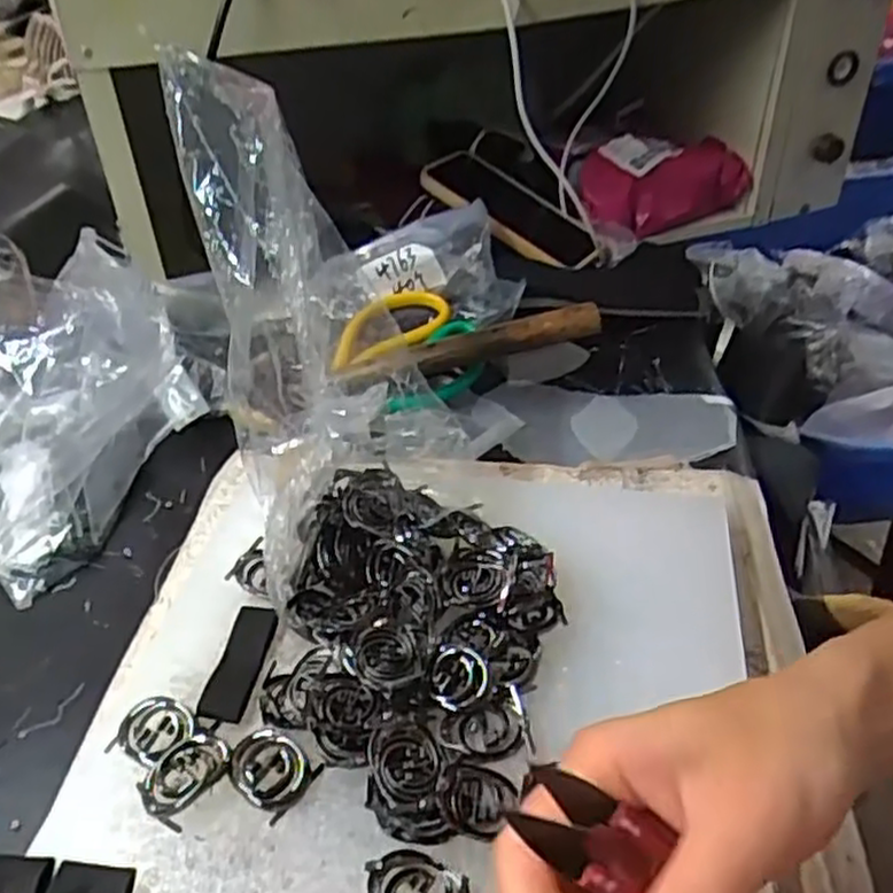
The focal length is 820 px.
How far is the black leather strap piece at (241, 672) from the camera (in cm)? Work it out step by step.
Opposite edges: (262, 607), (216, 723)
Actual span ≈ 5.3 cm
Apparent span = sqrt((262 - 216)^2 + (723 - 607)^2) = 125 px
Depth = focal length * actual span / apparent span = 820 * 5.3 / 125 = 34.8 cm
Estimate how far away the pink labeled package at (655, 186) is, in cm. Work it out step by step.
Opposite edges: (586, 208), (737, 153)
Actual span ≈ 15.1 cm
Apparent span = sqrt((737 - 586)^2 + (208 - 153)^2) = 161 px
Depth = focal length * actual span / apparent span = 820 * 15.1 / 161 = 76.9 cm
